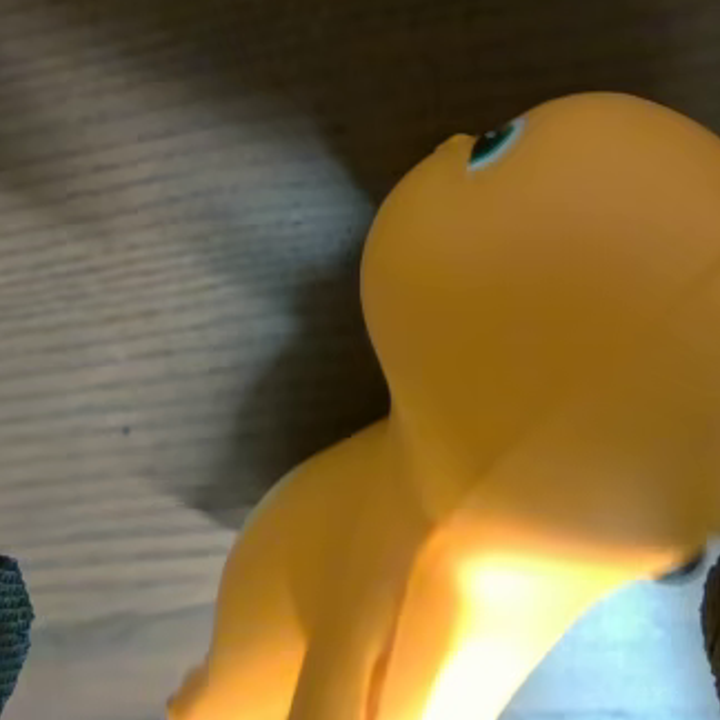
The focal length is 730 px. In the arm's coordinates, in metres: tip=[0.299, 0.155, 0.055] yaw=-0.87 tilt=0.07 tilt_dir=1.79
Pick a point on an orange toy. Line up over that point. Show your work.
Orange toy: at (601, 318)
Spot straight below the gripper: (352, 560)
Offset right in the image ≈ 0.028 m
Offset up in the image ≈ 0.038 m
Image right, in the arm's axes = (cos(yaw), sin(yaw)) = (cos(-0.87), sin(-0.87)) = (0.645, -0.764)
Image up, in the arm's axes = (-sin(yaw), cos(yaw)) = (0.764, 0.645)
Move = offset right · image right + offset up · image up = 0.028 · (0.645, -0.764) + 0.038 · (0.764, 0.645) = (0.047, 0.003) m
Goal = tip + move = (0.299, 0.155) + (0.047, 0.003) = (0.346, 0.158) m
Length of the move = √(0.047² + 0.003²) = 0.047 m
Already lined up (within 0.02 m)? 0.047 ≥ 0.02, so no
